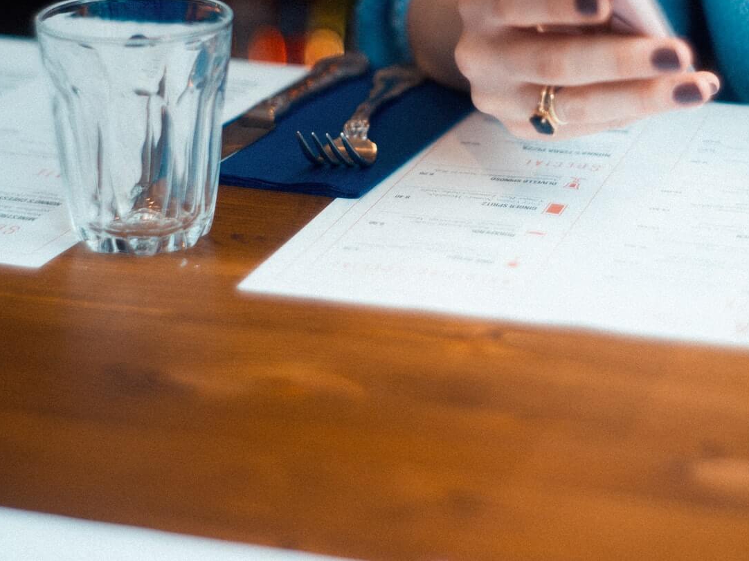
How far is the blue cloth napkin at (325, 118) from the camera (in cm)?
78.1
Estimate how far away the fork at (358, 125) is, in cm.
74.3
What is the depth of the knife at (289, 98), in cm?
83.0
